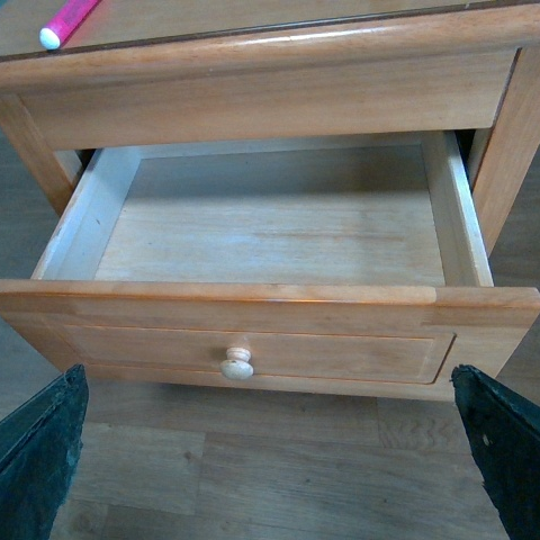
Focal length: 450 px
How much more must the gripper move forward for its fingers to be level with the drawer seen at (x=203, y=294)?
about 16.2 centimetres
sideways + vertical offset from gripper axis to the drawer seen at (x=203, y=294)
left by 2.3 centimetres, down by 8.1 centimetres
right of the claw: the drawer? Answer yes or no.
no
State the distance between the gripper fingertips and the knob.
about 22.2 centimetres
